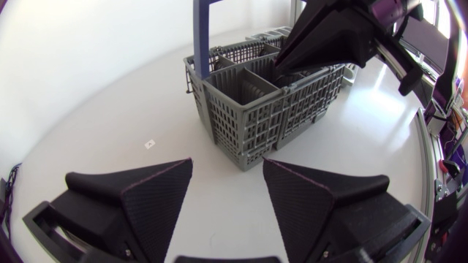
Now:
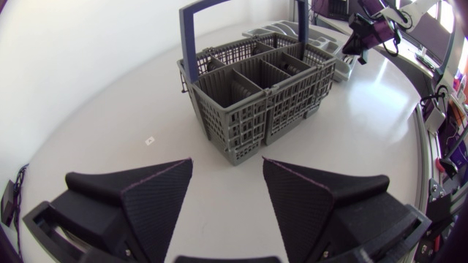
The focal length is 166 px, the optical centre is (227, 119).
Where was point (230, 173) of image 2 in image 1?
[239, 179]
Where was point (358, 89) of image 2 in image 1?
[362, 94]
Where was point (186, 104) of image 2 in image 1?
[189, 106]
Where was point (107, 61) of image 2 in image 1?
[106, 61]
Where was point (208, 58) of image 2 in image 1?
[215, 58]
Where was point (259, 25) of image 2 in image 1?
[260, 30]
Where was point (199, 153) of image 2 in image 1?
[204, 157]
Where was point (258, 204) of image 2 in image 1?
[269, 211]
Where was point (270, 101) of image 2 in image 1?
[286, 101]
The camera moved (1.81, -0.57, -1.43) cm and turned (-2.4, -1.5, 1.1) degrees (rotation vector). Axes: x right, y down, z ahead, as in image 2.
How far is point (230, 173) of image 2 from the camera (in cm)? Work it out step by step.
Match in image 1: (239, 179)
Lens distortion: small
Corrected for the turn = (239, 179) rotated by (2.4, 1.5, -1.1) degrees = (244, 171)
Parallax in x = 244 - 230 = 14 px
Pixels from centre = 244 - 227 = 17 px
Depth = (focal length * move right - pixels from centre * move ahead) / parallax = (166 * 1.81 - 17 * (-1.43)) / 14 = (300.46 - (-24.31)) / 14 = 324.77 / 14 = 23.2 cm
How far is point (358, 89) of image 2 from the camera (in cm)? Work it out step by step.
Match in image 1: (362, 94)
Lens distortion: too large to triangulate
Depth by eye ≈ 33.7 cm
